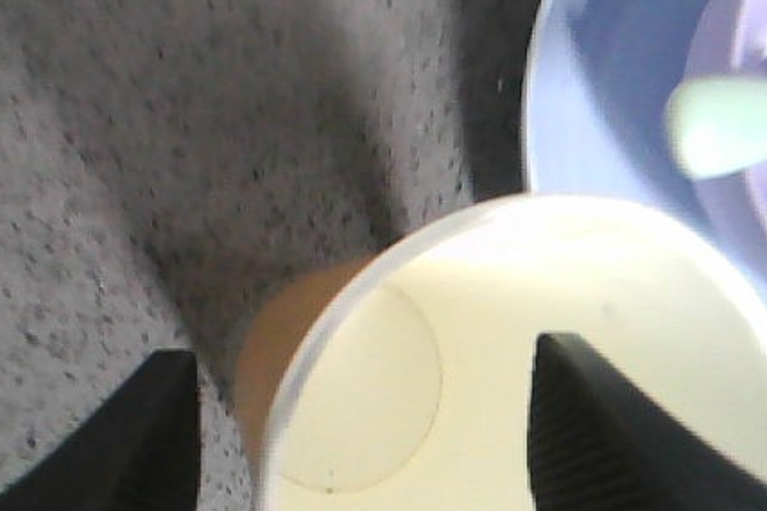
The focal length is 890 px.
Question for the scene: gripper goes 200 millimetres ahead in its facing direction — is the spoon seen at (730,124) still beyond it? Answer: Nope.
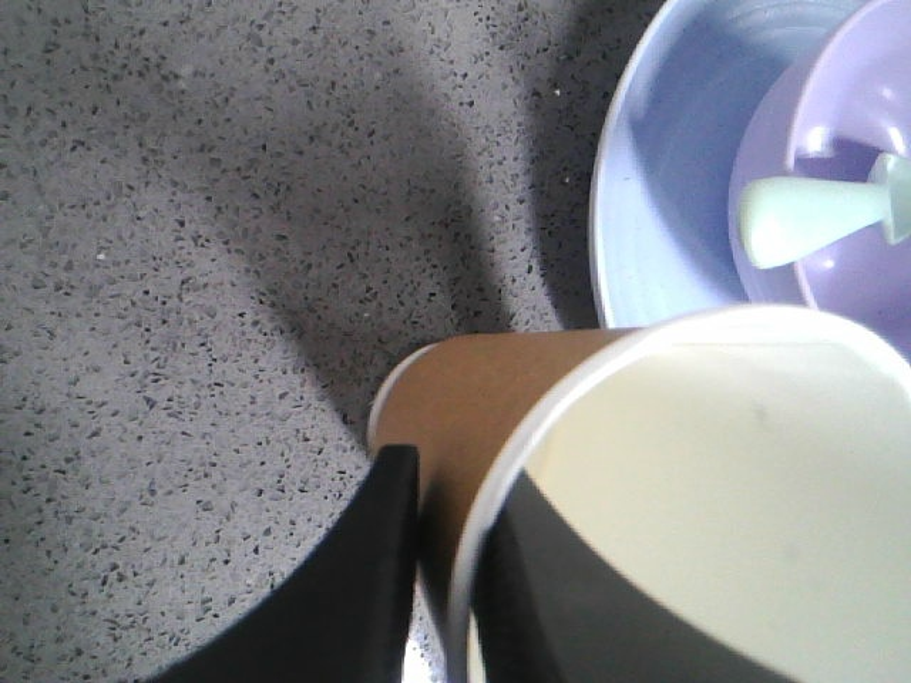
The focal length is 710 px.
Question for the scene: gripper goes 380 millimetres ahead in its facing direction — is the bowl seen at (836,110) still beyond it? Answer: Nope.
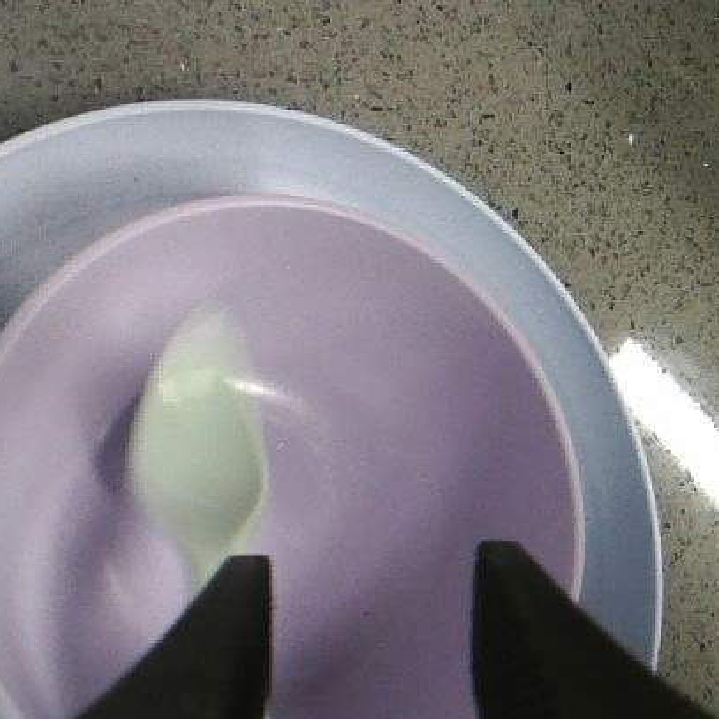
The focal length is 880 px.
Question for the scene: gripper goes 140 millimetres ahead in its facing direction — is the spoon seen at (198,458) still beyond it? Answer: Nope.
